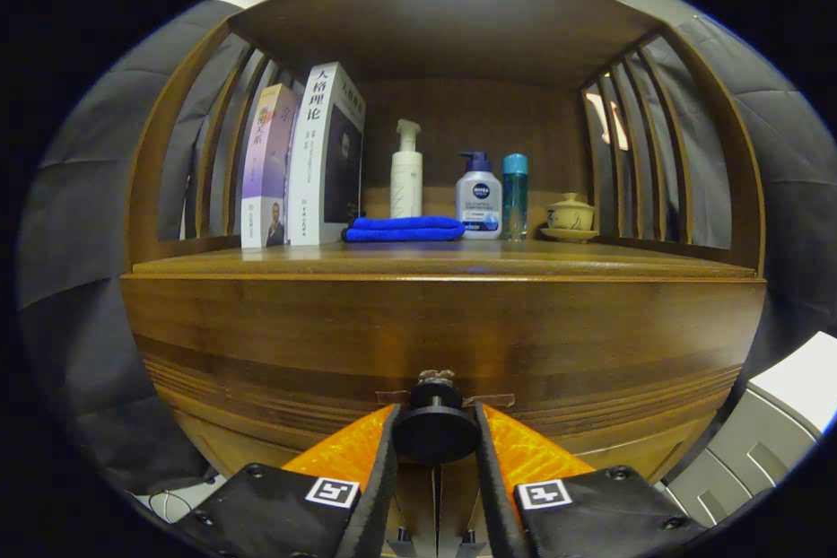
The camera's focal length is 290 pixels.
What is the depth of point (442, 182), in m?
0.461
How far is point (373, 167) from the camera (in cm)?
44.8
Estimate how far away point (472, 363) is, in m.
0.143
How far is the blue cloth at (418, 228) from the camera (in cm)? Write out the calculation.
Real size: about 13.4 cm
Opposite edges: (344, 230), (464, 228)
Size in pixels = sqrt((464 - 344)^2 + (230 - 228)^2) = 120 px
Depth = focal length * real size / size in pixels = 290 * 13.4 / 120 = 32.4 cm
